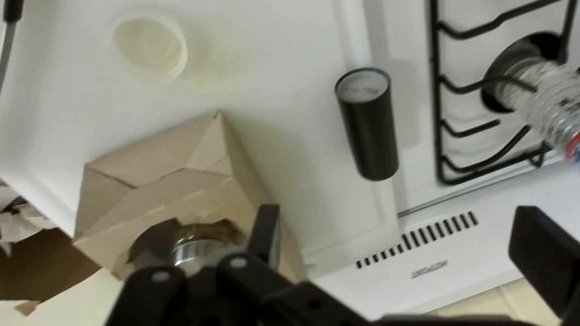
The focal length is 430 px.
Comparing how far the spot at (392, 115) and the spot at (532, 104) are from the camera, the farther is the spot at (532, 104).
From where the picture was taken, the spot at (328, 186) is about 16.1 inches away.
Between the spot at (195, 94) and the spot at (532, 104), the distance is 12.8 inches.
